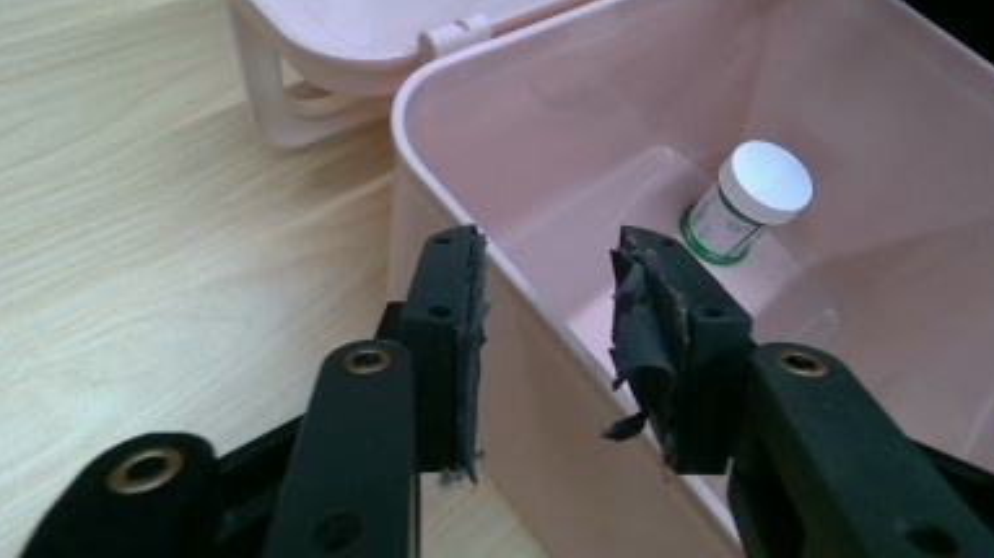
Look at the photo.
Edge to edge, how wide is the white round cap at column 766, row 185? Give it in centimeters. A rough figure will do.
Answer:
about 4 cm
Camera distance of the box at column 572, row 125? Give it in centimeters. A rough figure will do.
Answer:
about 23 cm
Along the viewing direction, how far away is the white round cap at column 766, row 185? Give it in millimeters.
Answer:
about 253 mm
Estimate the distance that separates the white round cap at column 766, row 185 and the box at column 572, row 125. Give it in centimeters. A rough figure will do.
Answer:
about 10 cm
